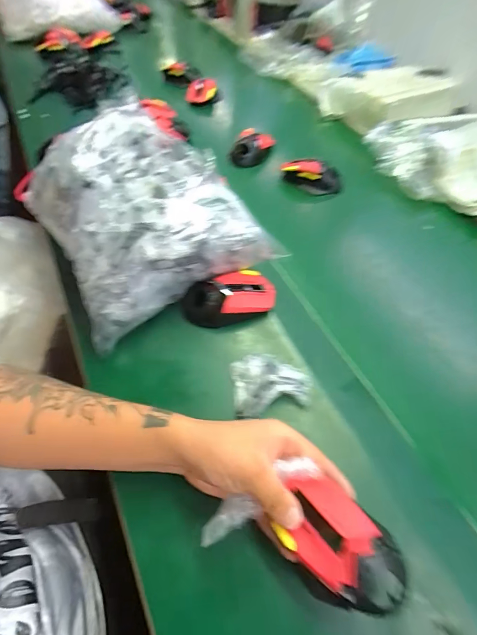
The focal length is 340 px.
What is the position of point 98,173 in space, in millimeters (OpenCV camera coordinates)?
(-168, -172, 410)

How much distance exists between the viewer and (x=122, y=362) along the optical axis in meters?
0.432

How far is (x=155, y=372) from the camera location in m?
0.420

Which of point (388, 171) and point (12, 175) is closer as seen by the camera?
point (388, 171)

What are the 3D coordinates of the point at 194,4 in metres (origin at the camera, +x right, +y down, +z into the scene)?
(-0.156, -1.106, 1.210)

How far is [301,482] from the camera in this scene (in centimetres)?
30.0

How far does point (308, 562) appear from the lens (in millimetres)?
271

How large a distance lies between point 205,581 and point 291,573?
0.256 ft

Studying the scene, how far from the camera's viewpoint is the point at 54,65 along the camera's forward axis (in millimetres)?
866

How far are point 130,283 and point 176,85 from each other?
72.4 centimetres

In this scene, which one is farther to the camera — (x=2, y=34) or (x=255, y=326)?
(x=2, y=34)

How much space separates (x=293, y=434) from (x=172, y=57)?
1197 millimetres

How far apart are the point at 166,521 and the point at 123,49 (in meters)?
1.200

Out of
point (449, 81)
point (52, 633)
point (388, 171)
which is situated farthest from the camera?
point (449, 81)

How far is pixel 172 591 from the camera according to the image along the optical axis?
0.299m

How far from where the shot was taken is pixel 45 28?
38.07 inches

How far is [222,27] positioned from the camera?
117.8cm

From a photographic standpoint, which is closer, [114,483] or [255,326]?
[114,483]

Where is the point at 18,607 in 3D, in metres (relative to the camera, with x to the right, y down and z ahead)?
(-0.170, 0.224, 0.264)

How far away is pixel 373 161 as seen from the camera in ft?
2.123

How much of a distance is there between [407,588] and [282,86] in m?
1.040

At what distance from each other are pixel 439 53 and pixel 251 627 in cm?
119.7

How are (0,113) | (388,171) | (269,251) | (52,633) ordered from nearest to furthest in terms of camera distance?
(52,633), (269,251), (388,171), (0,113)
